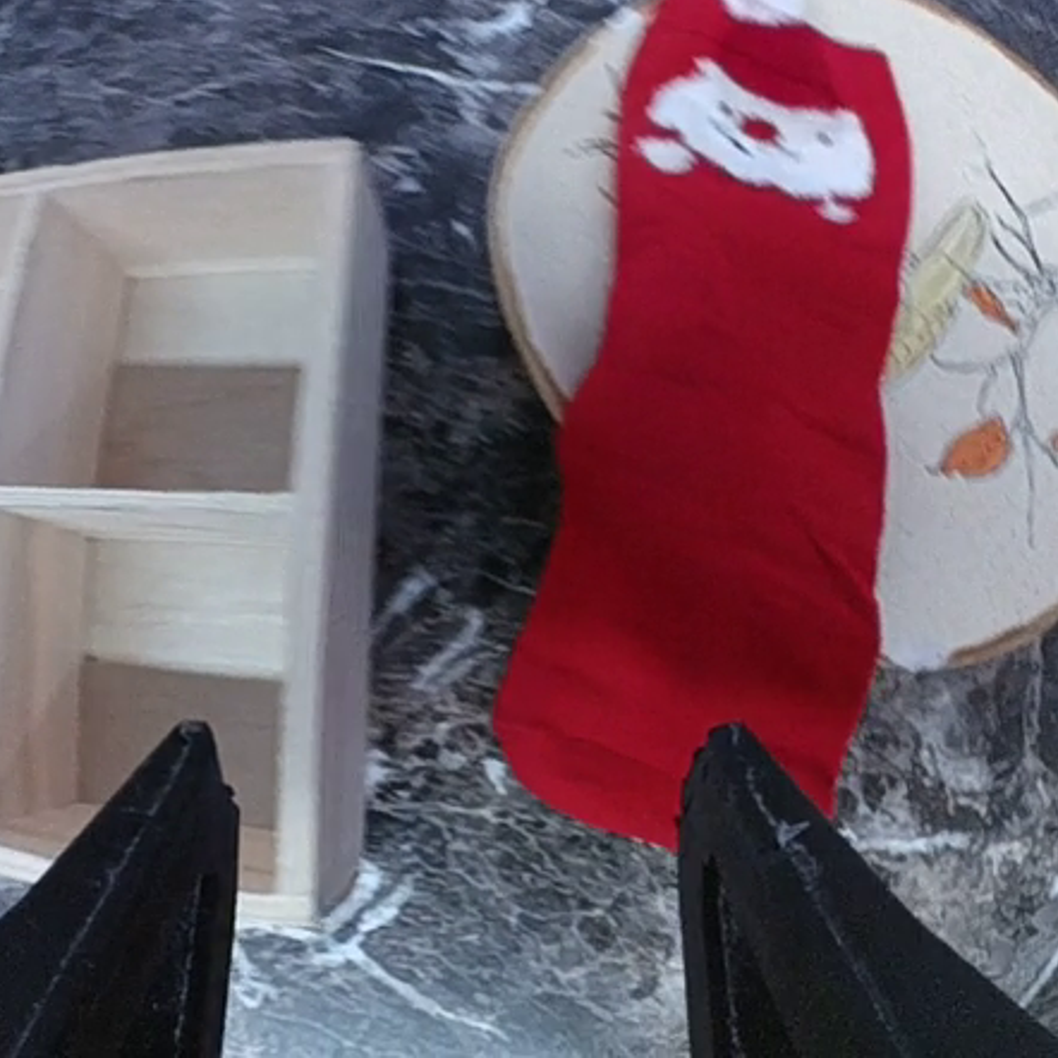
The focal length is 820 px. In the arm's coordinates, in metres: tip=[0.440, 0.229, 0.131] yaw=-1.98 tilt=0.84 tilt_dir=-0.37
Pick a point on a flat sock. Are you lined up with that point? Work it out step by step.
Flat sock: pixel (738, 436)
Going straight down, the gripper lands at: (479, 724)
Error right in the picture: about 0.057 m
Error up in the picture: about 0.062 m
Picture right, in the arm's axes = (cos(yaw), sin(yaw)) = (cos(-1.98), sin(-1.98)) = (-0.398, -0.917)
Picture up, in the arm's axes = (-sin(yaw), cos(yaw)) = (0.917, -0.398)
Move = error right * picture right + error up * picture up = 0.057 * (-0.398, -0.917) + 0.062 * (0.917, -0.398) = (0.034, -0.077) m
Goal = tip + move = (0.440, 0.229) + (0.034, -0.077) = (0.474, 0.152) m
Length of the move = sqrt(0.034^2 + (-0.077)^2) = 0.084 m
Lined up (within 0.02 m)? 0.084 >= 0.02, so no
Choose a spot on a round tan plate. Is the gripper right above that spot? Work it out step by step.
Round tan plate: pixel (1037, 388)
Going straight down, the gripper lands at: (479, 724)
Error right in the picture: about 0.156 m
Error up in the picture: about 0.082 m
Picture right, in the arm's axes = (cos(yaw), sin(yaw)) = (cos(-1.98), sin(-1.98)) = (-0.398, -0.917)
Picture up, in the arm's axes = (-sin(yaw), cos(yaw)) = (0.917, -0.398)
Move = error right * picture right + error up * picture up = 0.156 * (-0.398, -0.917) + 0.082 * (0.917, -0.398) = (0.013, -0.176) m
Goal = tip + move = (0.440, 0.229) + (0.013, -0.176) = (0.453, 0.053) m
Length of the move = sqrt(0.013^2 + (-0.176)^2) = 0.176 m
Lined up (within 0.02 m)? 0.176 >= 0.02, so no
